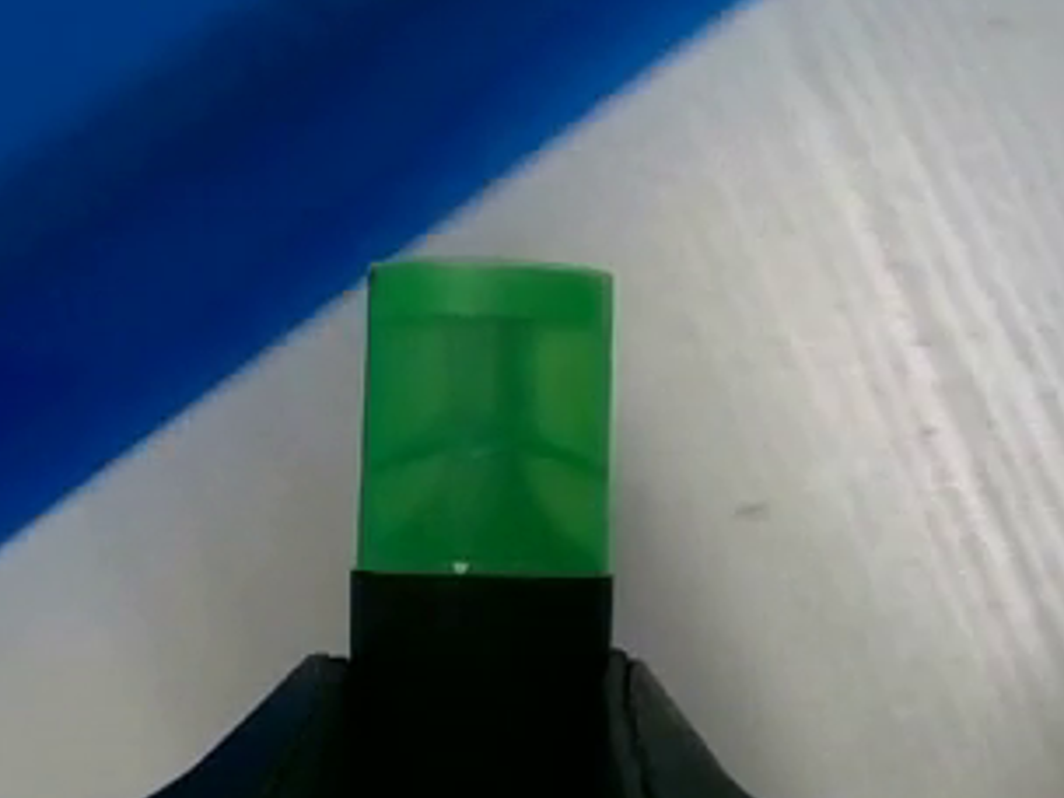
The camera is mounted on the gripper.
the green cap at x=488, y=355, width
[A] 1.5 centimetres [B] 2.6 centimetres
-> B
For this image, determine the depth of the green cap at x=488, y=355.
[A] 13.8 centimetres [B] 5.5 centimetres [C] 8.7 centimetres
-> A
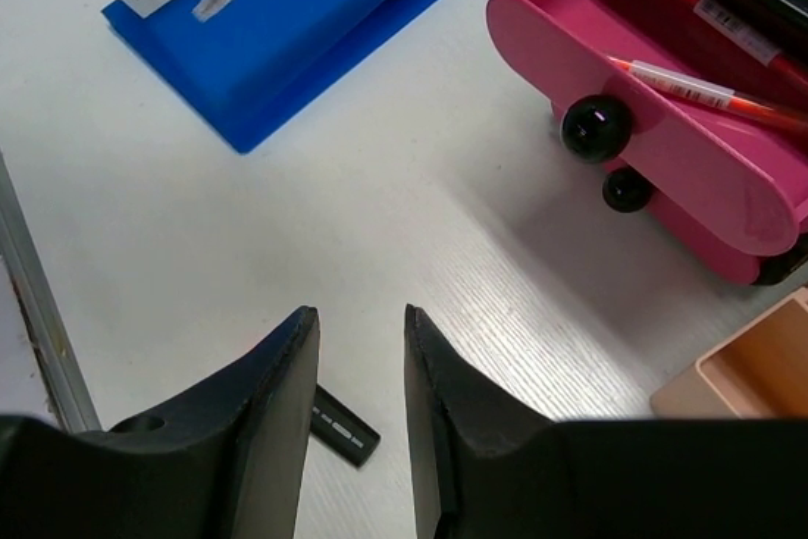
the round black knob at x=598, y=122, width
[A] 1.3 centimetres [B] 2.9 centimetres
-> B
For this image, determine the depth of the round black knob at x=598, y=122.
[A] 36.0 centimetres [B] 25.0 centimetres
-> B
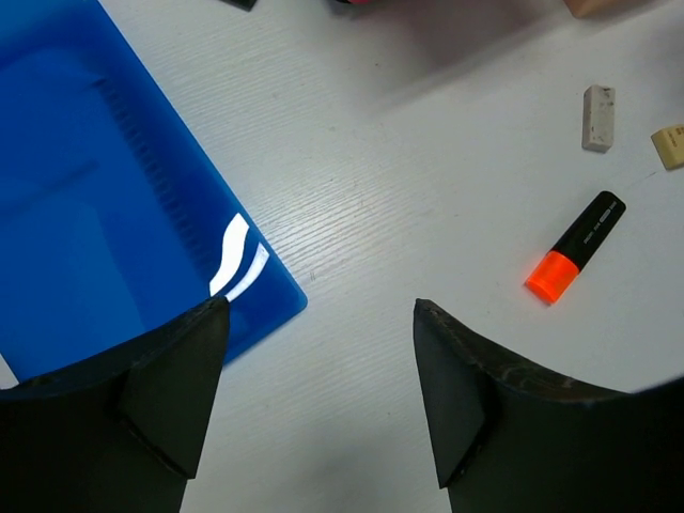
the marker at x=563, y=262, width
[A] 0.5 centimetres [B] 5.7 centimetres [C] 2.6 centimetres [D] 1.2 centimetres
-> C
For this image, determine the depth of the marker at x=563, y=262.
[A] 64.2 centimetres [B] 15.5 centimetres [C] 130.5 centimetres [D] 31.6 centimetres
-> D
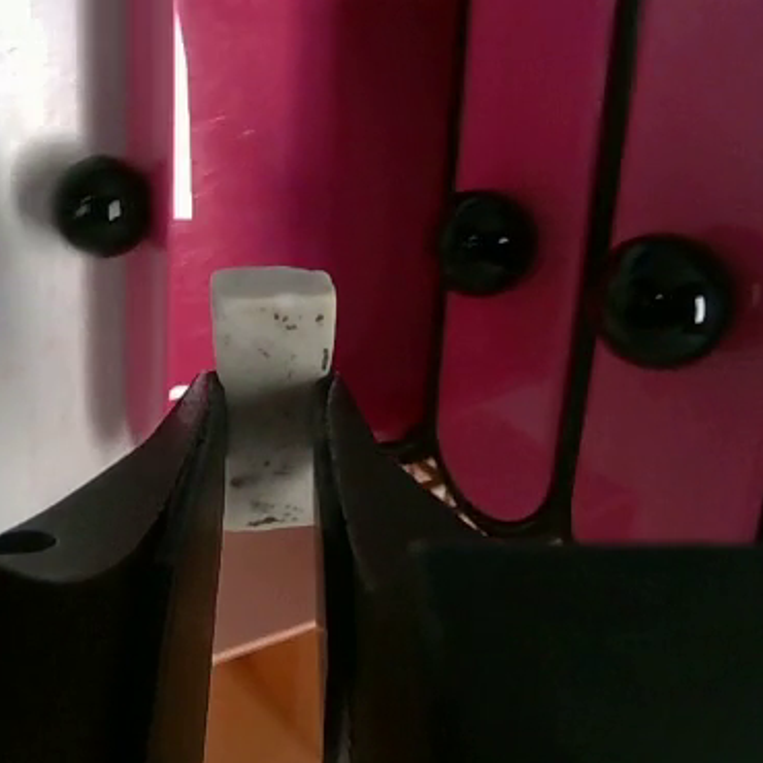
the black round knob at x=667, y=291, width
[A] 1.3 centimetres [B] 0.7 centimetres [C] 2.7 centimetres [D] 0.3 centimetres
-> C
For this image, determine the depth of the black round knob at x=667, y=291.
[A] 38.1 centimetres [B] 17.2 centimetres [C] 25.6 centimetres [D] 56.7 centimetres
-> B
